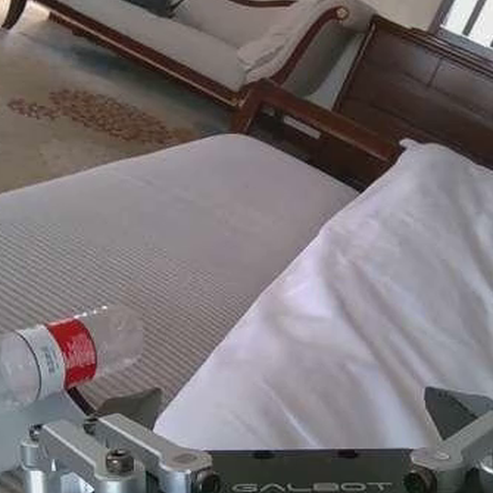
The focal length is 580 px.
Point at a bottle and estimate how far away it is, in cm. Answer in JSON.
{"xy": [27, 365], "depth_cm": 47.1}
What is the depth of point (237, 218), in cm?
105.5
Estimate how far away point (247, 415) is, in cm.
33.0
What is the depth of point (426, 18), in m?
3.200
